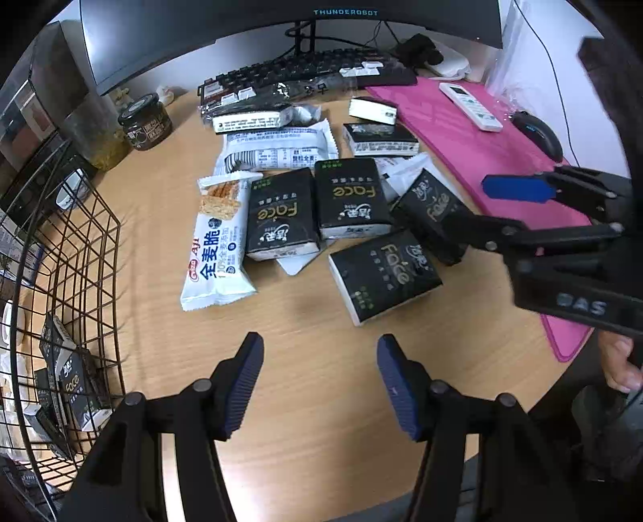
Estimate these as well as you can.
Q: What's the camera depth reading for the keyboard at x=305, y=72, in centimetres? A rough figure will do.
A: 24 centimetres
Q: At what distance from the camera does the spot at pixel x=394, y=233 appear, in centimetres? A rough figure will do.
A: 16 centimetres
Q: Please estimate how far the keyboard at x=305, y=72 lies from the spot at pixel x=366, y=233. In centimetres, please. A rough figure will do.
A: 25 centimetres
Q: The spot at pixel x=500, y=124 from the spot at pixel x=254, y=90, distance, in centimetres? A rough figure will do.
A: 32 centimetres
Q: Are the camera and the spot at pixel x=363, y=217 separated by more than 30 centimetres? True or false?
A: False
